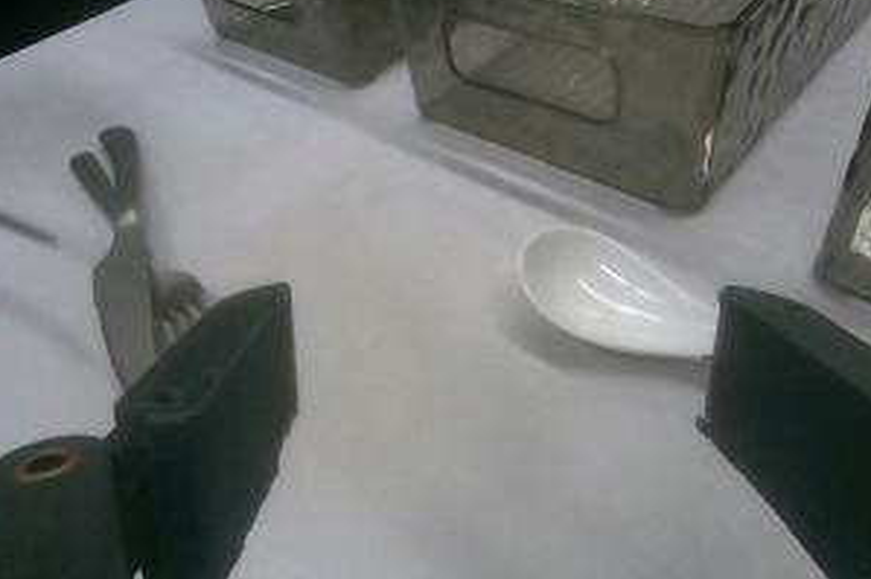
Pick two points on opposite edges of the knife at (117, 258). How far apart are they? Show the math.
Actual span ≈ 1.9 cm
Edge pixels: (100, 260), (146, 256)
Span in pixels = √((146 - 100)² + (260 - 256)²) = 46 px
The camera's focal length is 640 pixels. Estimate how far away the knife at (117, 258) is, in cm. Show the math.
Depth = focal length · actual span / span in pixels = 640 · 1.9 / 46 = 26.4 cm
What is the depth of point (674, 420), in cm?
19.0
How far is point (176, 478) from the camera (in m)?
0.064
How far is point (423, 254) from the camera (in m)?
0.254
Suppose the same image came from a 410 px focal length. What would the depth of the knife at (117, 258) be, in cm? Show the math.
Depth = focal length · actual span / span in pixels = 410 · 1.9 / 46 = 16.9 cm
